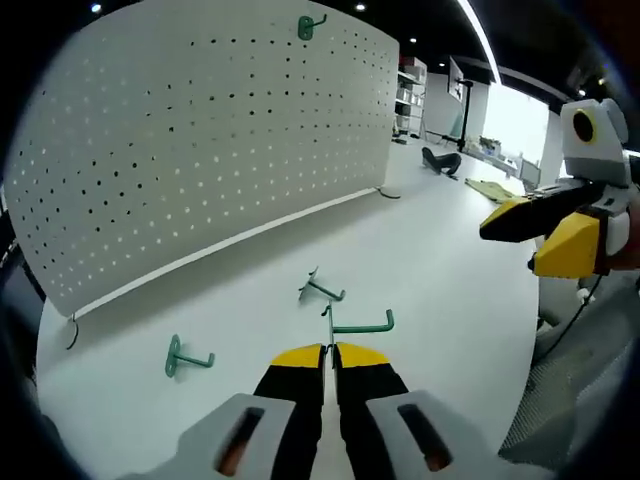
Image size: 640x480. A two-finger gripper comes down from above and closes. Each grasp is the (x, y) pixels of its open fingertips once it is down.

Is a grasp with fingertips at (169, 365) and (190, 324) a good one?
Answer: No

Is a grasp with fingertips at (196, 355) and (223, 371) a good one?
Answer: No

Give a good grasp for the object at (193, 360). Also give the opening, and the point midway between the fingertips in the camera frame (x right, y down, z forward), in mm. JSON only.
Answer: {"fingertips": [[159, 383], [202, 343]], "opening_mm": 67, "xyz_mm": [-136, 112, 140]}

